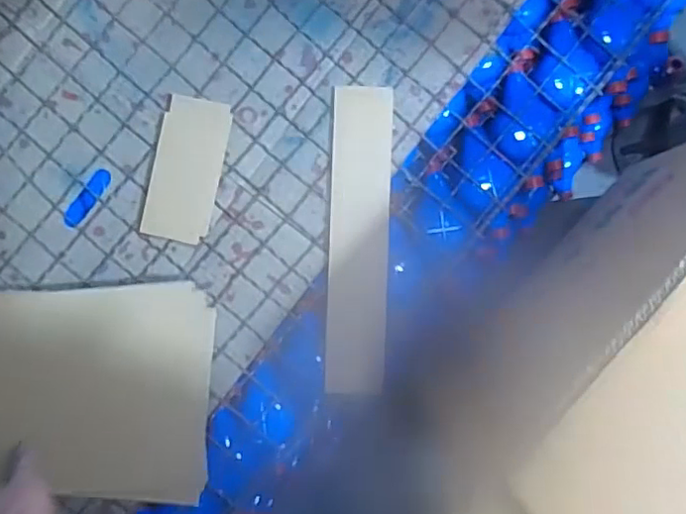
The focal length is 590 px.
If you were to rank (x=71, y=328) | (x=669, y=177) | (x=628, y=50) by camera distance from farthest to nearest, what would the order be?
1. (x=71, y=328)
2. (x=628, y=50)
3. (x=669, y=177)

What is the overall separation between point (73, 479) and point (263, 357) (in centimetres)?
30.9

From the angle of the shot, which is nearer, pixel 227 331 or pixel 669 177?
pixel 669 177

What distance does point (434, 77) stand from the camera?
70.4 cm

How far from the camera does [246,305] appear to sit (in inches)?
28.92

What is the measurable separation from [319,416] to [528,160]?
421mm

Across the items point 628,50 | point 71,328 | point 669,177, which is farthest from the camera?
point 71,328

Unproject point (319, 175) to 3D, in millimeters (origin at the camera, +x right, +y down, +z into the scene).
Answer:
(-28, -100, 723)

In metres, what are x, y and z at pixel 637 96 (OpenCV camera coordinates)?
(0.460, -0.251, 0.899)

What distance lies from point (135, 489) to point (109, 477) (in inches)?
1.63

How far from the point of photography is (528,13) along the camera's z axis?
69.5cm

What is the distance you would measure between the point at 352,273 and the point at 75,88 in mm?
401

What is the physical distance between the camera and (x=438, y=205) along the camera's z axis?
72.6 cm

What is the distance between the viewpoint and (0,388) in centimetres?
73.1

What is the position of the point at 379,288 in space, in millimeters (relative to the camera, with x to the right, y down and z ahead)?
(45, 39, 728)

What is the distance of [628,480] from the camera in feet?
1.448

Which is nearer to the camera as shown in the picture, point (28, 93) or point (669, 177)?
point (669, 177)

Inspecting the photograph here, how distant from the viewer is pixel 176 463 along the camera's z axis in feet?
2.841

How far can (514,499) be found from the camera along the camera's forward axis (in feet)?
1.572

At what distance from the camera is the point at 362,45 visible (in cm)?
70.7

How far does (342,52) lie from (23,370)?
55.0cm

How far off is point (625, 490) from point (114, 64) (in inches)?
27.02
